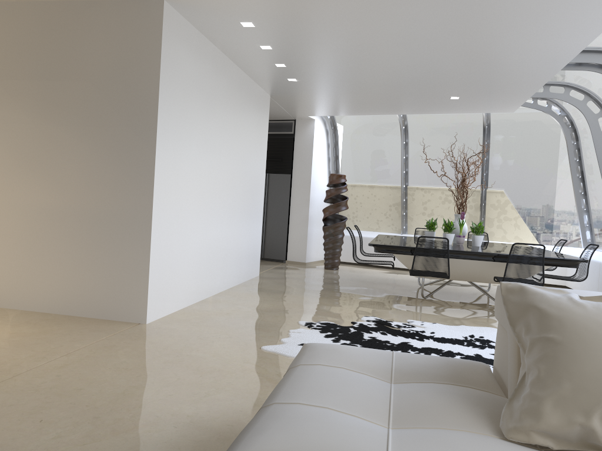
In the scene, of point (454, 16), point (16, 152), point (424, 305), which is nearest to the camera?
point (454, 16)

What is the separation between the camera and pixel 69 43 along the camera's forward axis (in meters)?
4.80

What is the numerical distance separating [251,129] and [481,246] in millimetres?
3625

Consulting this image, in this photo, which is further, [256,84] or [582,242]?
[582,242]

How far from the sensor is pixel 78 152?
4.80 metres

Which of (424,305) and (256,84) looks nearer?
(424,305)

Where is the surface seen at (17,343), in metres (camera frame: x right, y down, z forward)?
(-2.11, 0.88, 3.87)

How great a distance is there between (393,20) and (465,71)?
1874 millimetres

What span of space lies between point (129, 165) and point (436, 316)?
146 inches

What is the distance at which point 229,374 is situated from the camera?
136 inches

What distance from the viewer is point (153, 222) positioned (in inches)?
185

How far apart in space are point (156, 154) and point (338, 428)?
364 centimetres

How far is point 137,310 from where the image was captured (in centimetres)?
472

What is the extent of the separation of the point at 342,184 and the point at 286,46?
15.1ft

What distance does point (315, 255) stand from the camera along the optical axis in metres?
10.8

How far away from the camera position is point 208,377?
3390 millimetres

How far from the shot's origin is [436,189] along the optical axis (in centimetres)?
1046

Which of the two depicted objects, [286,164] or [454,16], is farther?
[286,164]

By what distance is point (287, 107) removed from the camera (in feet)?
30.4

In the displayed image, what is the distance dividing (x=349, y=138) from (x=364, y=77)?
4.16 m

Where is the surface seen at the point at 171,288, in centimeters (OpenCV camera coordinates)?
(-129, 62, 519)

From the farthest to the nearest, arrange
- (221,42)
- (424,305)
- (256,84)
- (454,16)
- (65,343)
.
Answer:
(256,84) > (424,305) > (221,42) > (454,16) > (65,343)

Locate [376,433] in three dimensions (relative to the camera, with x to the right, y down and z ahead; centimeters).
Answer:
(23, 62, 156)
